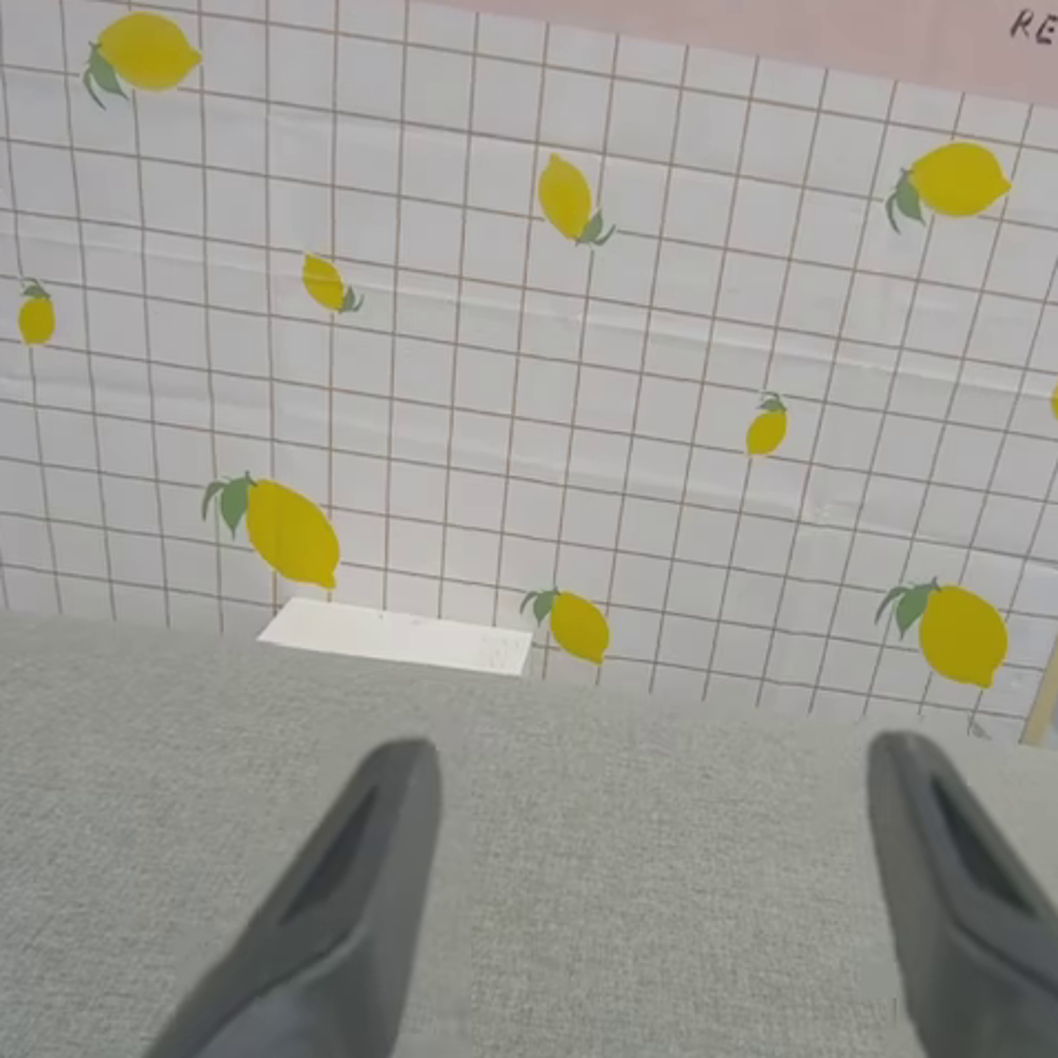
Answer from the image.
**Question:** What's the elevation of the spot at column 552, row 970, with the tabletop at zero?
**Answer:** 0.0 inches

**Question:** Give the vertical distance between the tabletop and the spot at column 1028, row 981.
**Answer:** 5.9 inches

